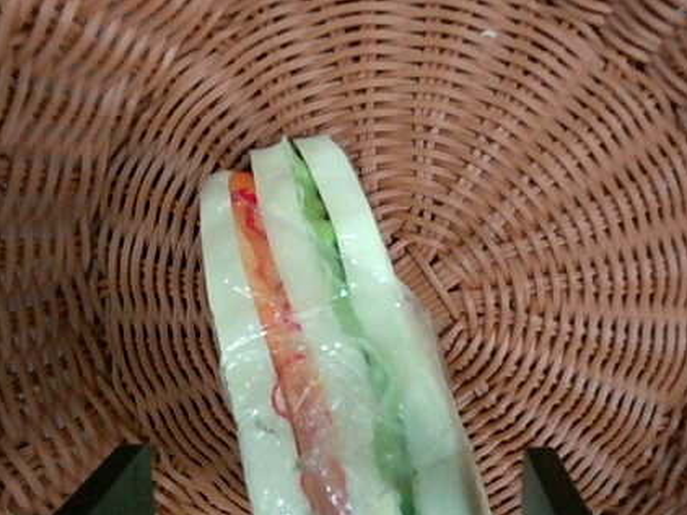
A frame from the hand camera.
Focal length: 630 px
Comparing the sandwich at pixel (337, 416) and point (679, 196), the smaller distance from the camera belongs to the sandwich at pixel (337, 416).
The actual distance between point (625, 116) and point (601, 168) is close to 2 cm.
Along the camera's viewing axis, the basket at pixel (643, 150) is 20 cm out.
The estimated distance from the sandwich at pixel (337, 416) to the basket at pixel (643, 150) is 14 cm.
